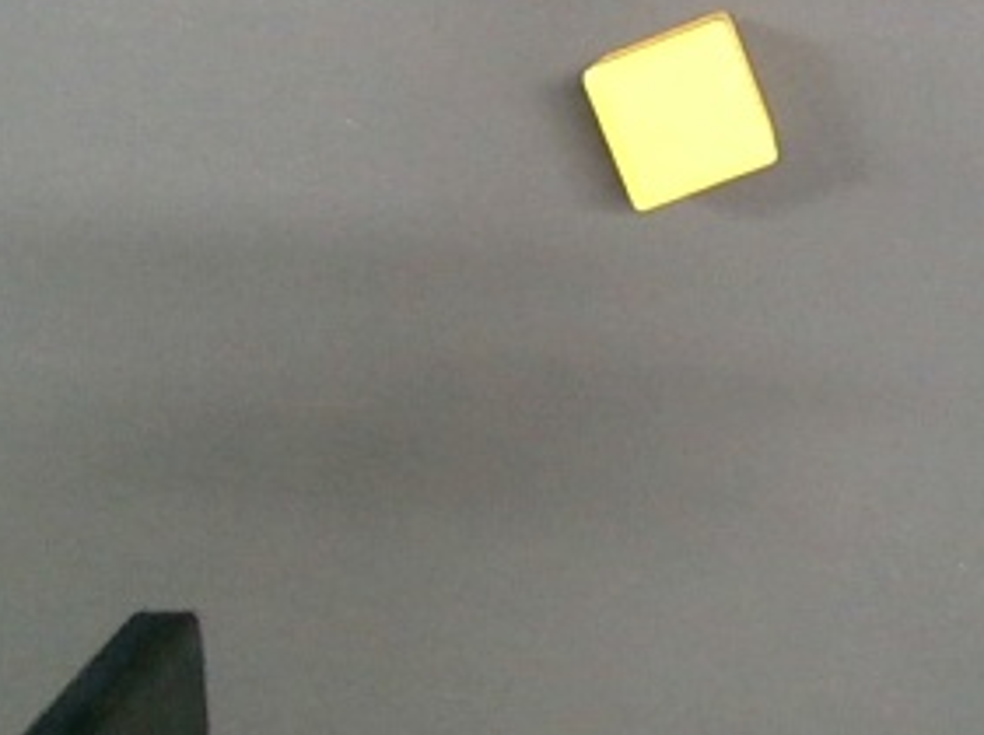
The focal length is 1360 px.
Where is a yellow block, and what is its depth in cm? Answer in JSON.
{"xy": [681, 113], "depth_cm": 44.1}
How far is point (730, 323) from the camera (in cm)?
50.4
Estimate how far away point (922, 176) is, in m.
0.491
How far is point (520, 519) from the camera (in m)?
0.523
